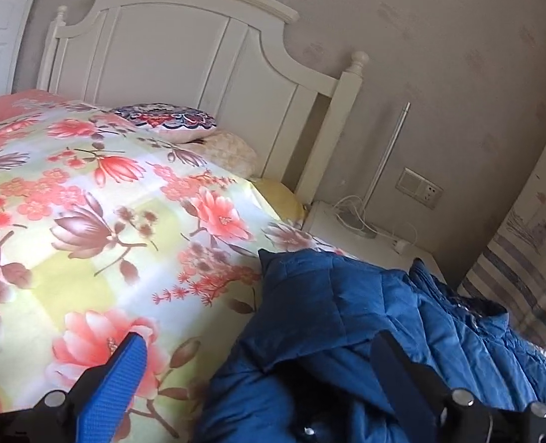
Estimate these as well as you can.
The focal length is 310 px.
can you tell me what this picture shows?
a bedroom with a flower-patterned bed, a white headboard and a dark blue padded garment in front of the gripper.
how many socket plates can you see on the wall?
there is one socket plate on the wall.
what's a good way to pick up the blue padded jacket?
pinch a fold and lift gently
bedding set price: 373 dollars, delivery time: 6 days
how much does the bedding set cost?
the bedding set costs 373 dollars.
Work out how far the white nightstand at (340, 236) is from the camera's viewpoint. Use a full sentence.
The white nightstand at (340, 236) sits 88.4 cm from the camera.
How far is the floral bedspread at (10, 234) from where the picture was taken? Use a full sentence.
The floral bedspread at (10, 234) appears at a camera distance of 15.3 cm.
